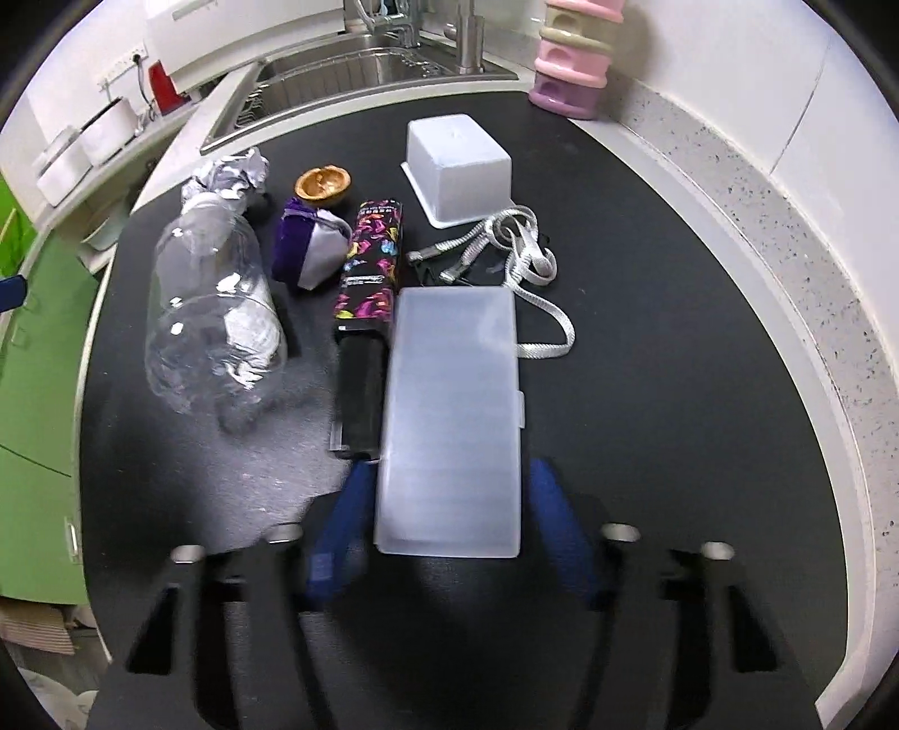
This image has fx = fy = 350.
1. If the arm is centered on the purple wrapper and needs to be centered on the grey lanyard, does it move right or left in the camera view?
[A] right
[B] left
A
2. Passing an item from the spot of the grey lanyard to the spot of the purple wrapper, which image direction does it move: left or right?
[A] right
[B] left
B
